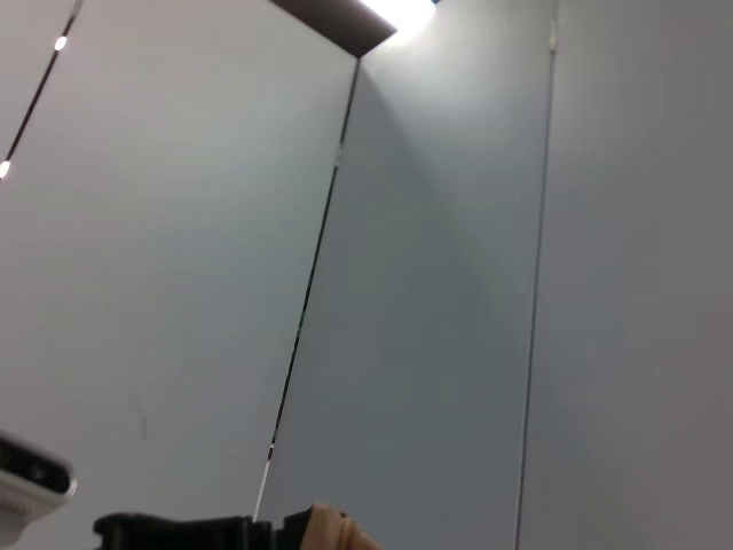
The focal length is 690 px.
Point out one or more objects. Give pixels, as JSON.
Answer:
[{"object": "ceiling light", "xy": [396, 10]}]

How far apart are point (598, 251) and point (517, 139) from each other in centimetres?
20.1

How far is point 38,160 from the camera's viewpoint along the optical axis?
81.1cm

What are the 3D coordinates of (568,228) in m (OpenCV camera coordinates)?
(0.188, -0.046, 0.671)

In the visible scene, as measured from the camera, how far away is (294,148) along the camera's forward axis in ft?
3.473

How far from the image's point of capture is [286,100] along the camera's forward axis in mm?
1069

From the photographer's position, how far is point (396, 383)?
2.573ft

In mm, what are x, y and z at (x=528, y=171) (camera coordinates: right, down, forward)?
(165, -113, 745)

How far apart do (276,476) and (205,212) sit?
0.360 meters

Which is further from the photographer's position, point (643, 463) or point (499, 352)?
point (499, 352)

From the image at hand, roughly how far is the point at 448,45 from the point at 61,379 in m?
0.654

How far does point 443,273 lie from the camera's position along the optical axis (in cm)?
79.4

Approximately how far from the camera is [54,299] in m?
0.788

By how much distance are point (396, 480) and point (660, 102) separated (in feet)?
1.469

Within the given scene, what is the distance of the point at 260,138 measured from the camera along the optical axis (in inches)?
40.20

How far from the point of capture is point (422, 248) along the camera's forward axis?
84.2 centimetres

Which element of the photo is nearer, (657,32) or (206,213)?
(657,32)

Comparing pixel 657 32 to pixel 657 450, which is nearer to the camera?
pixel 657 450
